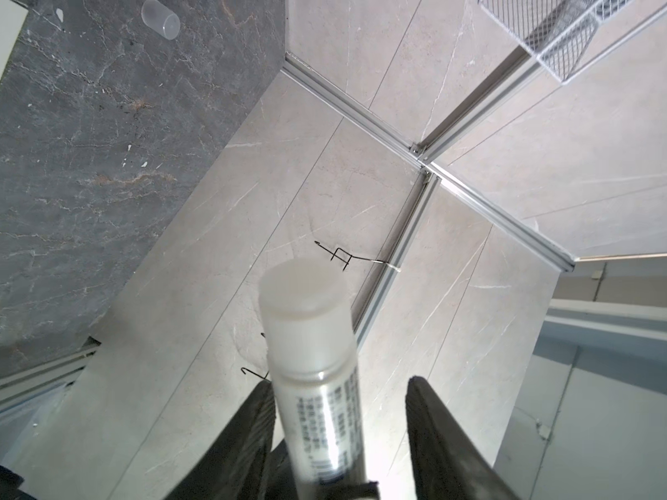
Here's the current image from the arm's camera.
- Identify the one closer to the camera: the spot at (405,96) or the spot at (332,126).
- the spot at (405,96)
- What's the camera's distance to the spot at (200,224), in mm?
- 650mm
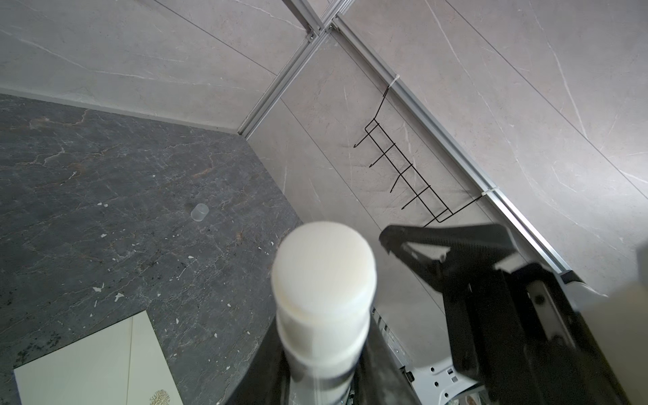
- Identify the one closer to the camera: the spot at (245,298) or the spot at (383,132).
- the spot at (245,298)
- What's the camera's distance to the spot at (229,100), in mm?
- 705mm
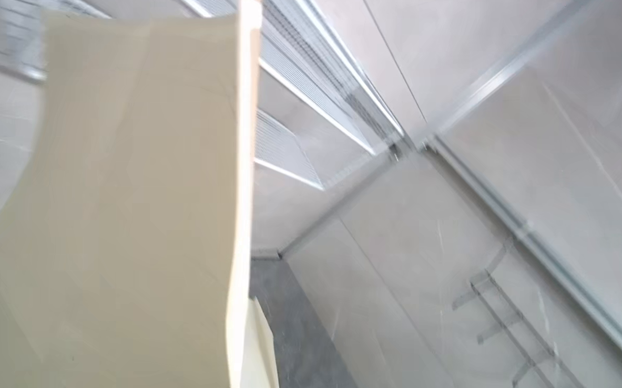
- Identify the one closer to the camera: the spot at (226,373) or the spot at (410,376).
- the spot at (226,373)
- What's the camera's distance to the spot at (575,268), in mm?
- 809mm
